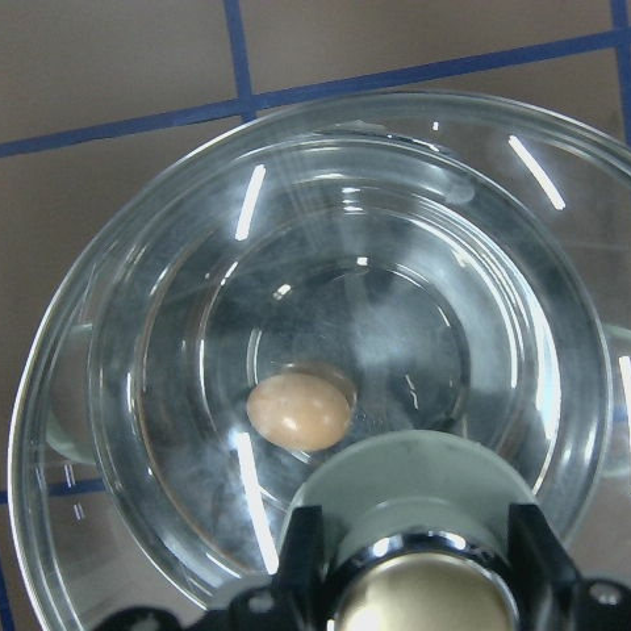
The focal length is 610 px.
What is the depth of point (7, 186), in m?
0.43
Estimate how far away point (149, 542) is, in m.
0.24
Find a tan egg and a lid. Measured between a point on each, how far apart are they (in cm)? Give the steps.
Tan egg: at (296, 410), depth ≈ 29.3 cm
Lid: at (458, 263), depth ≈ 27.6 cm
Offset in the image plane ≈ 10.3 cm
Depth offset = 29.3 - 27.6 = 1.7 cm
Straight-line distance = sqrt(offset in the image plane^2 + depth offset^2) = sqrt(10.3^2 + 1.7^2) = 10.4 cm
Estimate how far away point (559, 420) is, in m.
0.27
